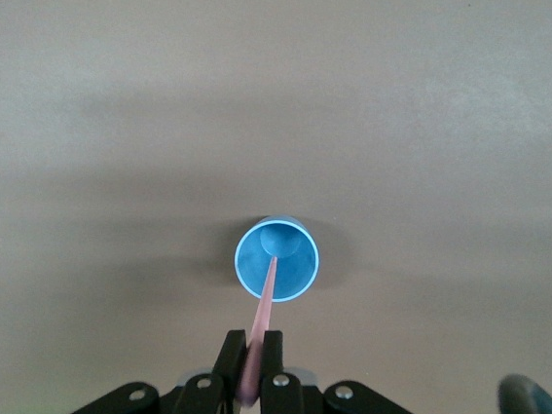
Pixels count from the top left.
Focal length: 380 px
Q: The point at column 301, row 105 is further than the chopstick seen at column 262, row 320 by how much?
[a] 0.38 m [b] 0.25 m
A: b
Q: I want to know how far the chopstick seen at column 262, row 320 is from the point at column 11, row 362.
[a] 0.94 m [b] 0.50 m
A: b
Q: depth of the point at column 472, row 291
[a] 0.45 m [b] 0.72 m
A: a
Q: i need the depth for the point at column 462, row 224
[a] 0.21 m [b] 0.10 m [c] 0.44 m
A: c
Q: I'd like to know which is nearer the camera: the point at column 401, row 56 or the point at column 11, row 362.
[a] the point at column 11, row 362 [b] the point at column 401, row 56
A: b
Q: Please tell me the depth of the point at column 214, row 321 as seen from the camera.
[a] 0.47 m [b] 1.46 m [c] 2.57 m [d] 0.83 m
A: a
